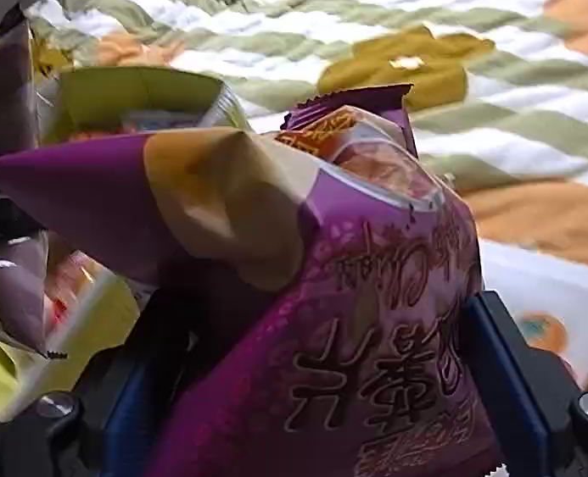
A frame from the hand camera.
The surface at [305, 79] vs the purple chip bag at [320, 338]: is the first one farther from the camera? True or false?
Answer: True.
How far into the scene is the surface at [249, 85], counting from the camera (centimeters)?
Answer: Roughly 89 centimeters from the viewpoint.
What depth would a depth sensor at the camera report for the surface at [171, 422] (centimeters)?
Answer: Its depth is about 9 centimeters.
